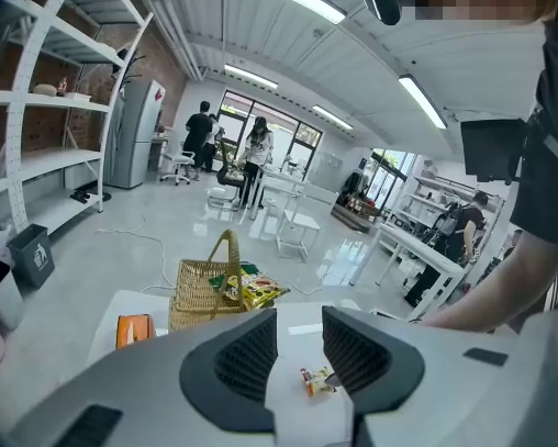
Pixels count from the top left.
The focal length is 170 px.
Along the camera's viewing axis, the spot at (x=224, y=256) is 1.49m out.
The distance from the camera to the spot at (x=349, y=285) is 1.67m.
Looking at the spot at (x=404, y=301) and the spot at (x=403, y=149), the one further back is the spot at (x=403, y=149).
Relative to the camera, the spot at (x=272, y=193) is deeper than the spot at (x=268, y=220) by 1.75m.
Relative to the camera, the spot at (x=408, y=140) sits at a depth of 3.19m.
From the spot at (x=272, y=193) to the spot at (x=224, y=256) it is 3.21m.
